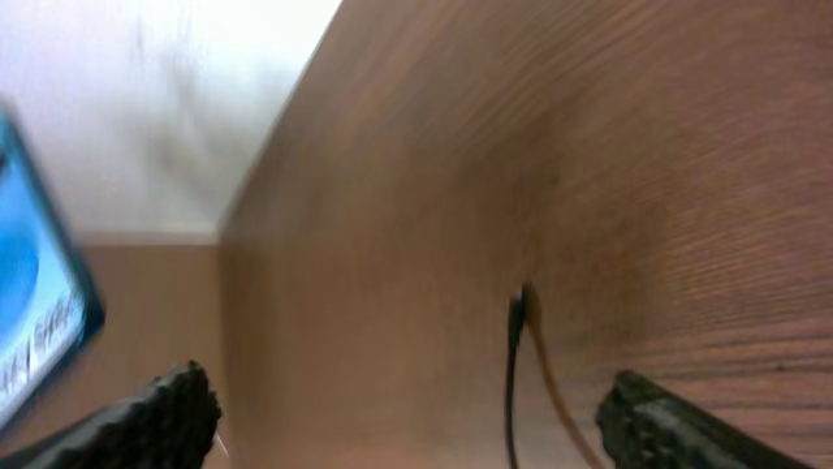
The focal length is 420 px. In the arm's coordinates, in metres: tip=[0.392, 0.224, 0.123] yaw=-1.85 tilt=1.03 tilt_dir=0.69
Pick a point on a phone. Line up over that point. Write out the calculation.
Phone: at (50, 304)
Where the gripper would land: (674, 333)
Error right in the picture ≈ -0.140 m
Error up in the picture ≈ 0.011 m
Picture right, in the arm's axes = (cos(yaw), sin(yaw)) = (cos(-1.85), sin(-1.85)) = (-0.276, -0.961)
Picture up, in the arm's axes = (-sin(yaw), cos(yaw)) = (0.961, -0.276)
Move = error right × picture right + error up × picture up = -0.140 × (-0.276, -0.961) + 0.011 × (0.961, -0.276) = (0.049, 0.132) m
Goal = tip + move = (0.392, 0.224) + (0.049, 0.132) = (0.441, 0.356) m
Length of the move = √(0.049² + 0.132²) = 0.141 m
Already lined up (within 0.02 m)? 0.141 ≥ 0.02, so no
